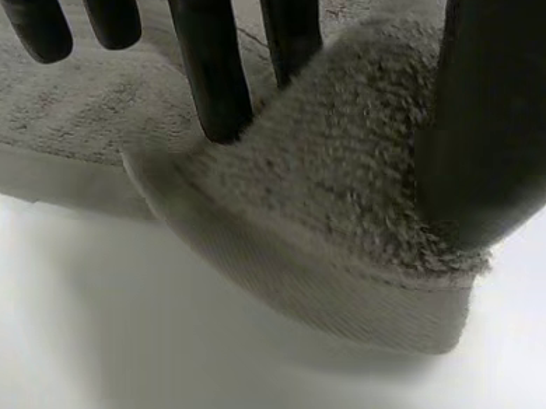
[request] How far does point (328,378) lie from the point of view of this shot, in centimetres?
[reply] 14 centimetres
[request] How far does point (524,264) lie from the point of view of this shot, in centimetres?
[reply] 15 centimetres
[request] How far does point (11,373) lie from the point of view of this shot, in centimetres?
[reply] 16 centimetres
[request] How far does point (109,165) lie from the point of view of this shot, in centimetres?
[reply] 20 centimetres
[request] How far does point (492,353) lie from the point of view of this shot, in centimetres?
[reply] 14 centimetres
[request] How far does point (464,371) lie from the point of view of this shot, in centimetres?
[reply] 14 centimetres
